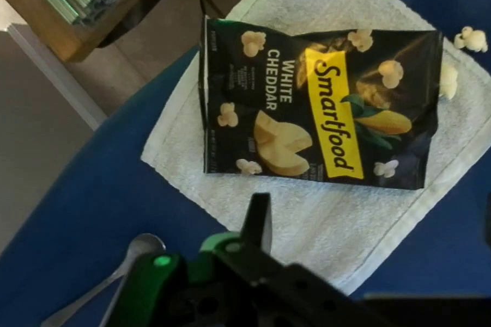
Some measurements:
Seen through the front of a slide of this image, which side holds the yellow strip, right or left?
Right.
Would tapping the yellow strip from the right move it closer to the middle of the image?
Yes.
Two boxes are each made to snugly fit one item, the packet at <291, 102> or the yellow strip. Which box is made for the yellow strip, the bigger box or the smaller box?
The smaller box.
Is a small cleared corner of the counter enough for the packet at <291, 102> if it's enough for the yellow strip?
No.
